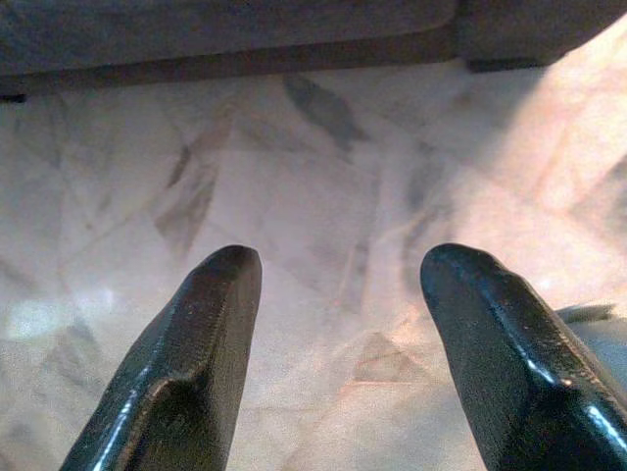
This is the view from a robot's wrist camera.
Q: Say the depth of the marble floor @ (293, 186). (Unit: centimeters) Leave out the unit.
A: 79.2
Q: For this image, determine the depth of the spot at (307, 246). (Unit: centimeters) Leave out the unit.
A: 76.2
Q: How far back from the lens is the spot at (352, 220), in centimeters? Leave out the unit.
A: 73.3
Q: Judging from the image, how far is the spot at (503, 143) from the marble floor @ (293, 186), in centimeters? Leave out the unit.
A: 38.2
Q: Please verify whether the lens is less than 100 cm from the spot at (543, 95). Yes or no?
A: Yes
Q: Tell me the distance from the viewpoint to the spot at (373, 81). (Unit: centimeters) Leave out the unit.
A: 76.5
